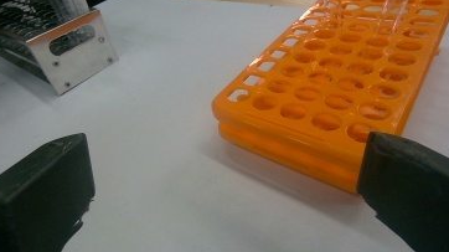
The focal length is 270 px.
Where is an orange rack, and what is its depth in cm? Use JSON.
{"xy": [326, 90], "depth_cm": 19.5}
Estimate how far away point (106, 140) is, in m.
0.276
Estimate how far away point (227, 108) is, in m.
0.201
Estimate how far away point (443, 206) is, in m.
0.061
